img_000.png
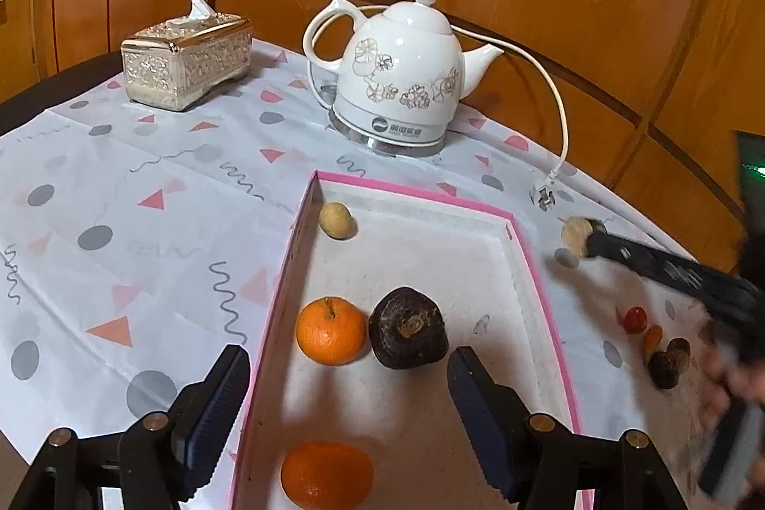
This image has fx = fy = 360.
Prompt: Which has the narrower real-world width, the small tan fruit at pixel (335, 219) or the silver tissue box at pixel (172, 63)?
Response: small tan fruit

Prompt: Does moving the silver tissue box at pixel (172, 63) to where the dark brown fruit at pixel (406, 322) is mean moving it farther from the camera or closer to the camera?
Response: closer

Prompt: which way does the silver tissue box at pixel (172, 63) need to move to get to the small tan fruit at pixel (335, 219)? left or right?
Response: right

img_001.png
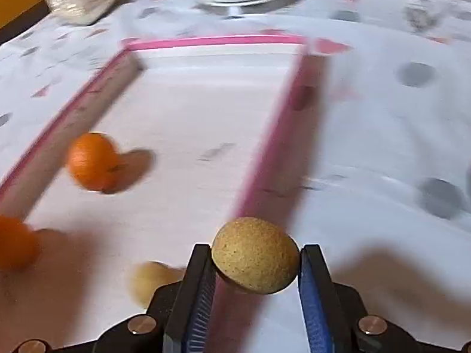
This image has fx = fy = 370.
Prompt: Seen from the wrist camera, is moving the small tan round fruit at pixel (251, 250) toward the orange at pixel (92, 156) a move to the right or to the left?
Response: left

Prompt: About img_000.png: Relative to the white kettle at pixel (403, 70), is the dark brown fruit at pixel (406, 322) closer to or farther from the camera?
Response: closer

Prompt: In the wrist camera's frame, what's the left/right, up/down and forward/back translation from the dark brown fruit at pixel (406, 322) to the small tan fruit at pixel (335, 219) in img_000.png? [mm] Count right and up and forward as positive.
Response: -42, +66, +64

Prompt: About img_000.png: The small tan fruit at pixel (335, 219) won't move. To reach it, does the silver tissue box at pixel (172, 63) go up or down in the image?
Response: down

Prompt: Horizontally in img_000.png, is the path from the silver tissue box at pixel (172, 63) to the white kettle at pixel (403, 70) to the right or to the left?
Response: right

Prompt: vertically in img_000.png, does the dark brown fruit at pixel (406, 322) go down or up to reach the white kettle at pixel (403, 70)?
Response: up

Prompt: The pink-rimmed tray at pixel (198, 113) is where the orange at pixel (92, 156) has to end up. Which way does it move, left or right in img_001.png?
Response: right

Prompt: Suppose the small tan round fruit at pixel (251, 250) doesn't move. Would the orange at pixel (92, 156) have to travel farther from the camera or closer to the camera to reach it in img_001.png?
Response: closer

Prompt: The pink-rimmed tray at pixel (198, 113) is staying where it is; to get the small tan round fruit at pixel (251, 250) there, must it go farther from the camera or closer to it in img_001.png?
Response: farther

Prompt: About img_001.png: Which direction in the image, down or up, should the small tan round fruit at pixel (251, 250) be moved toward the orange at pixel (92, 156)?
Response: up

